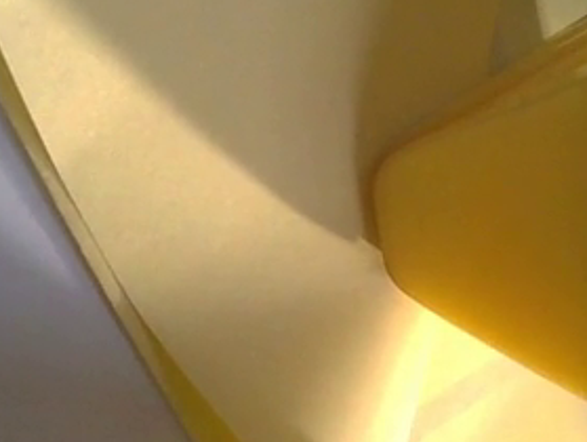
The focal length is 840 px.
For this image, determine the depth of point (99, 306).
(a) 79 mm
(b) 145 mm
(a) 79 mm
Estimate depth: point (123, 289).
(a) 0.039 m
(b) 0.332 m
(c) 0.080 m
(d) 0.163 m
(c) 0.080 m
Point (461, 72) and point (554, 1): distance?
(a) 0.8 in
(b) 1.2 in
(a) 0.8 in
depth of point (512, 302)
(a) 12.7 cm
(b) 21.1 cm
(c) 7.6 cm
(c) 7.6 cm
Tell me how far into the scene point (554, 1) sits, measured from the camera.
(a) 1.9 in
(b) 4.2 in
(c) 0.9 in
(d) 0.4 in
(b) 4.2 in
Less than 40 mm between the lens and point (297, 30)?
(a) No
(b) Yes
(a) No
